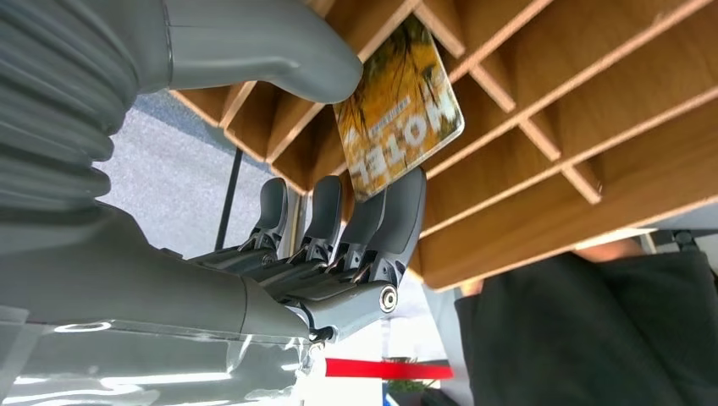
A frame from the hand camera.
viewer distance to the surface at (157, 108): 124.1 centimeters
the surface at (640, 300) depth: 59.4 centimeters
estimated depth of the surface at (562, 271): 66.3 centimeters
the surface at (648, 337) depth estimate: 57.8 centimeters
depth at the surface at (555, 377): 62.1 centimeters
